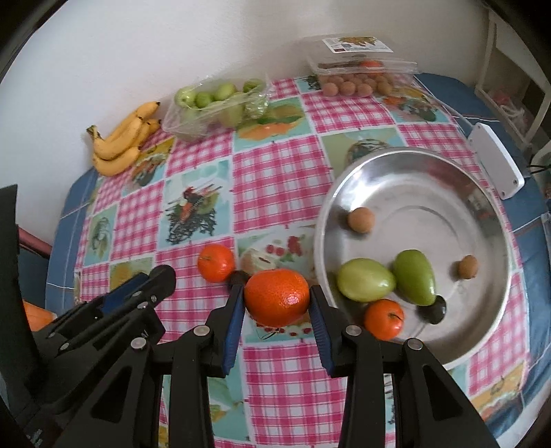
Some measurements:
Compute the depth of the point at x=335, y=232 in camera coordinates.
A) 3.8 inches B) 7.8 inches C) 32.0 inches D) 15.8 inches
B

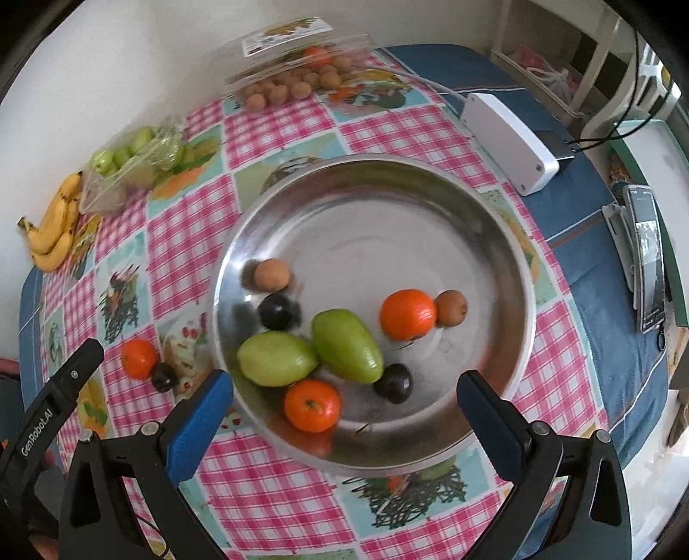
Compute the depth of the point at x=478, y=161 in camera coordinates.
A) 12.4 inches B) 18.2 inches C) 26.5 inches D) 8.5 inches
D

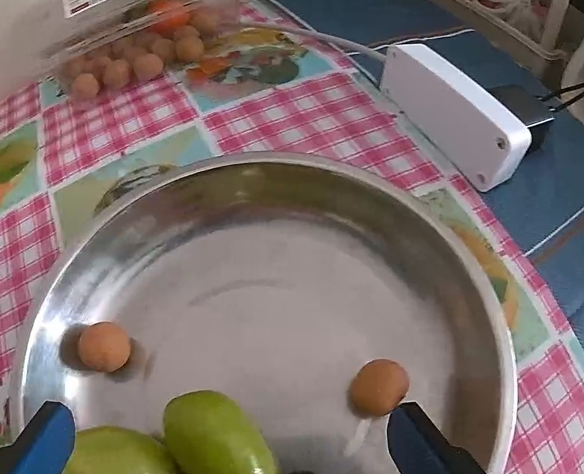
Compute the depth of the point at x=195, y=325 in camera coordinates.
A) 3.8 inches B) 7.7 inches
B

